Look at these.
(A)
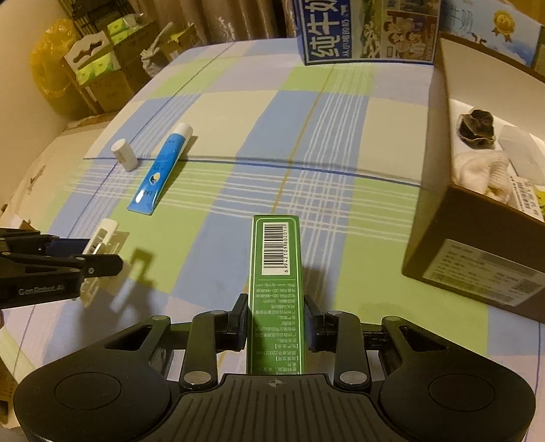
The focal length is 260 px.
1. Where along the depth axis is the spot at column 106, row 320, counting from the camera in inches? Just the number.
8.9
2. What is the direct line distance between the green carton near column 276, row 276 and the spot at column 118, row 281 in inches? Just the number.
8.3
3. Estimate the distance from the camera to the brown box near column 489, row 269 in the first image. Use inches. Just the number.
5.5
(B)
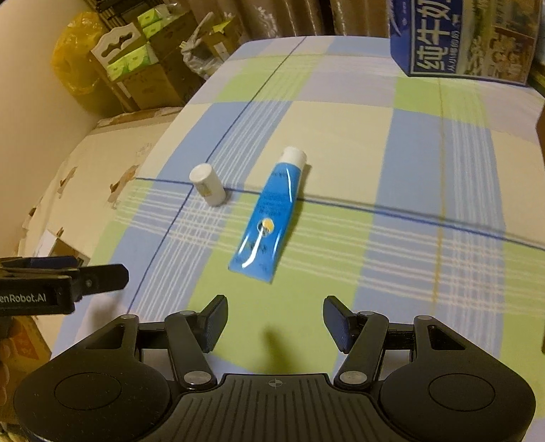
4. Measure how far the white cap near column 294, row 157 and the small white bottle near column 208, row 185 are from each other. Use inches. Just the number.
3.7
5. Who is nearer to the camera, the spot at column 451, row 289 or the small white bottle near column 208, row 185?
spot at column 451, row 289
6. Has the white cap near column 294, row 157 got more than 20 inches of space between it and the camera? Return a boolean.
false
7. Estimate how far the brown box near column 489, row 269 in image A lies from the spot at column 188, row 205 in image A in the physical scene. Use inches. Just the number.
11.7
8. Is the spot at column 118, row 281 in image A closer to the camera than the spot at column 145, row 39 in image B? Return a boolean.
true
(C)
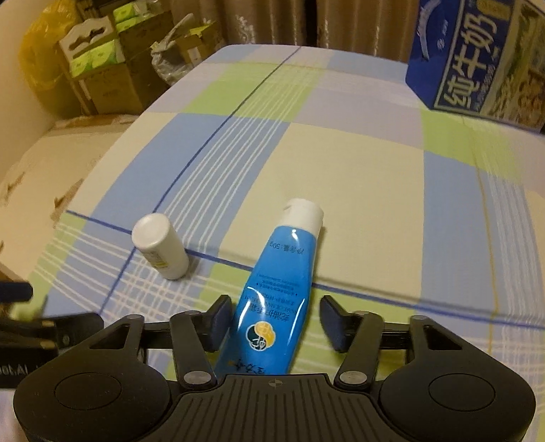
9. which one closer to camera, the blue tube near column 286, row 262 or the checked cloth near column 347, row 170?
blue tube
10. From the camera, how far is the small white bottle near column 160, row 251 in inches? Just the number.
5.9
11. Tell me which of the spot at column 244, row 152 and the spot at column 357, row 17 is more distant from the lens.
spot at column 357, row 17
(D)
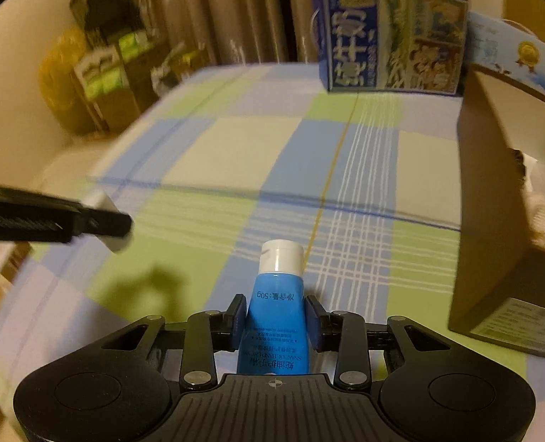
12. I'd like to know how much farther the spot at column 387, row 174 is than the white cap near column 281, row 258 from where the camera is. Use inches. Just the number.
5.5
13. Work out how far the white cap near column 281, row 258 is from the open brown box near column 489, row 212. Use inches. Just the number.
6.2
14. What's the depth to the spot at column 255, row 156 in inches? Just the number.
13.3
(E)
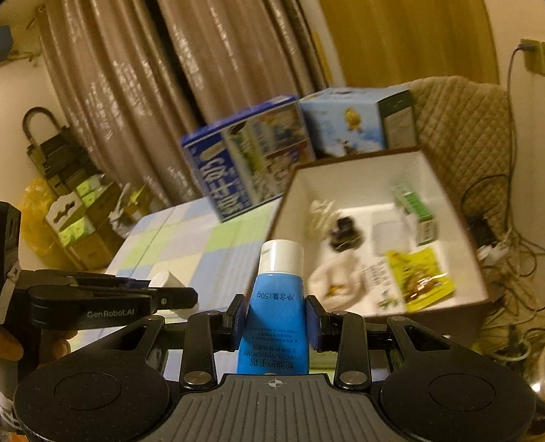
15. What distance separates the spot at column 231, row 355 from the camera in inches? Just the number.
13.7
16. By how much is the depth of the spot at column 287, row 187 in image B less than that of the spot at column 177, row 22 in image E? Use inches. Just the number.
36.0
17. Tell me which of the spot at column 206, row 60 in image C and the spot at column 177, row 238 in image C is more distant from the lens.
spot at column 206, row 60 in image C
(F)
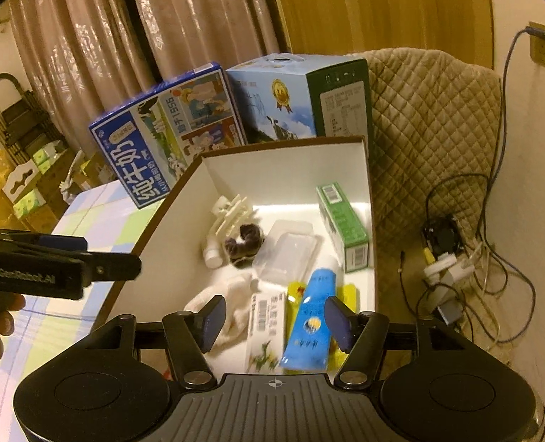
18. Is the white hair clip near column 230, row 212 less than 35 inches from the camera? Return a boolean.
true
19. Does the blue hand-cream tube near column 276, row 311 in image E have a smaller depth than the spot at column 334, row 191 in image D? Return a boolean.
true
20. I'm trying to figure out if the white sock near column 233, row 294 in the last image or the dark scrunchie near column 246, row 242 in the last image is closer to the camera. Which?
white sock
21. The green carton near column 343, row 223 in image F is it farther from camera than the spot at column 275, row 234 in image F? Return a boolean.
false
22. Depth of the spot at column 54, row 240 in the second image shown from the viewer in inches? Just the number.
21.0
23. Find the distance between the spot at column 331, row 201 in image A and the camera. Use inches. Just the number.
10.4
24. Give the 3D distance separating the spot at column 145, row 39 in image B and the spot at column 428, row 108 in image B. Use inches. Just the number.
54.7
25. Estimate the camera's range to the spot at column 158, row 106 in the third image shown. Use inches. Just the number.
12.9
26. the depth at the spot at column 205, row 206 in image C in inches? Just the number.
8.4
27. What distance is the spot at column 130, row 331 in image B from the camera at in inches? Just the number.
2.8
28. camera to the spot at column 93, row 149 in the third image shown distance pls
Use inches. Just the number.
31.3
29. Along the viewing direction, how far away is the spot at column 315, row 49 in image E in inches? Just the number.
47.2
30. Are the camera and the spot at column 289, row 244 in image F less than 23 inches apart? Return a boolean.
true
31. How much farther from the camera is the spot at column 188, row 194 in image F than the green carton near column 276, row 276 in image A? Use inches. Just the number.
9.3
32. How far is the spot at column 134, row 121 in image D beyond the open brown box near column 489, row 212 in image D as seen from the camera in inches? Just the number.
36.9
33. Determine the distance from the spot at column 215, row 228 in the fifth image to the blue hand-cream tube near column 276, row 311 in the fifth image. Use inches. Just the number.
21.8
